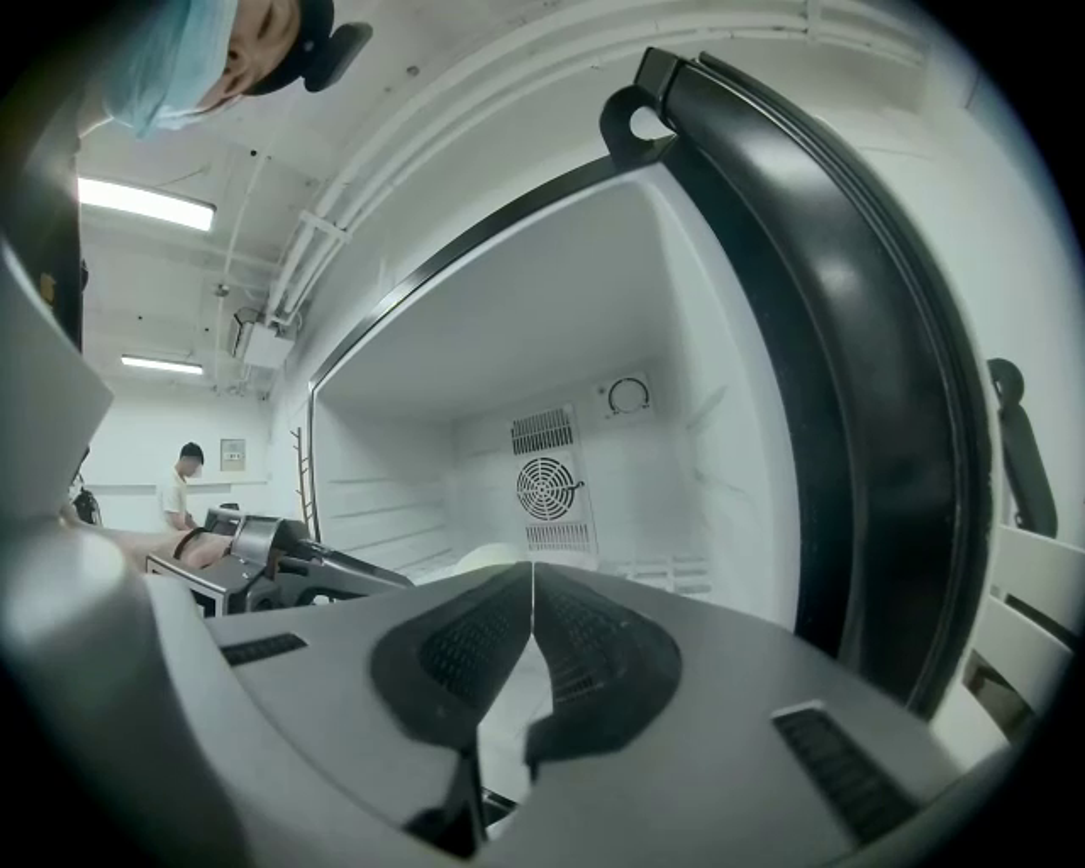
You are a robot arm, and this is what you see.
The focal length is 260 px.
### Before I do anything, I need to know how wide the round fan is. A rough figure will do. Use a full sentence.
The round fan is roughly 8 cm across.

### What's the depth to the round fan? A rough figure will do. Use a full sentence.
Seen from the camera, the round fan lies at a depth of 32 cm.

